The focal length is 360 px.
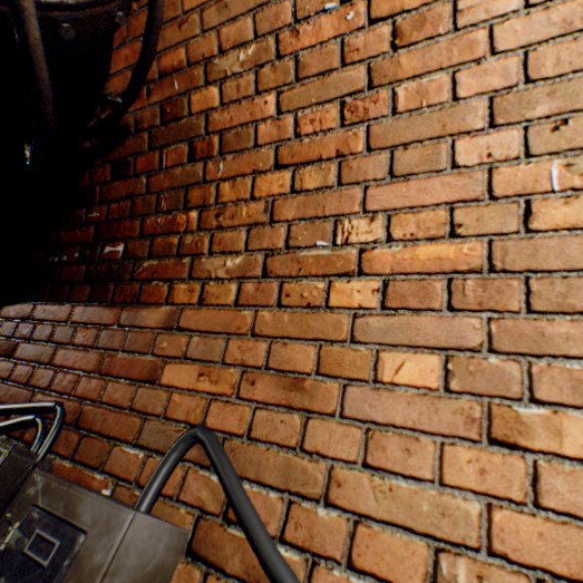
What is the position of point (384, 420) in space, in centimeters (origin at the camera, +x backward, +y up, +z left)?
(-80, -29, -21)

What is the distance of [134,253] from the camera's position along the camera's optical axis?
1.46m

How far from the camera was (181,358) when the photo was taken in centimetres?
116

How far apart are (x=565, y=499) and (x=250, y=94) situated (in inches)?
54.4

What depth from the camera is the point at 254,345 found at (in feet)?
3.45

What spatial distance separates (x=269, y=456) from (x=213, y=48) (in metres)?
1.40

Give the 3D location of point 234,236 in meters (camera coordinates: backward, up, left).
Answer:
(-1.22, 0.18, 0.20)

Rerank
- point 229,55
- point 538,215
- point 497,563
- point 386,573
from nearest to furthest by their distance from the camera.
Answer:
point 497,563
point 386,573
point 538,215
point 229,55

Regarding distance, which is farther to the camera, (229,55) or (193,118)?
(193,118)

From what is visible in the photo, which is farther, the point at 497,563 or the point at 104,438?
the point at 104,438

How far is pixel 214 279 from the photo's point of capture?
1.21 meters

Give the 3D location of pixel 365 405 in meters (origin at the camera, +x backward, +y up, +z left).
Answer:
(-0.84, -0.27, -0.17)

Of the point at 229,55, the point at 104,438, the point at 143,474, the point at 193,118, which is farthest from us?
the point at 193,118

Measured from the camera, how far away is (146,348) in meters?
1.25

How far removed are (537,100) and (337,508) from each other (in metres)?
1.04

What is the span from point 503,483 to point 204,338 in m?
0.86

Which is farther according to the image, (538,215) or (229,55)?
(229,55)

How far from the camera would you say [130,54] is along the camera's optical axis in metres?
1.53

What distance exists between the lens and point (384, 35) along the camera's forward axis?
103 cm

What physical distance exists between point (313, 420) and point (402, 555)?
316 mm

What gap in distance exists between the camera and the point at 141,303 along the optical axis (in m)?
1.35

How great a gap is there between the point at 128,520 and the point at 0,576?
0.98 feet

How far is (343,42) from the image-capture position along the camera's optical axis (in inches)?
43.0
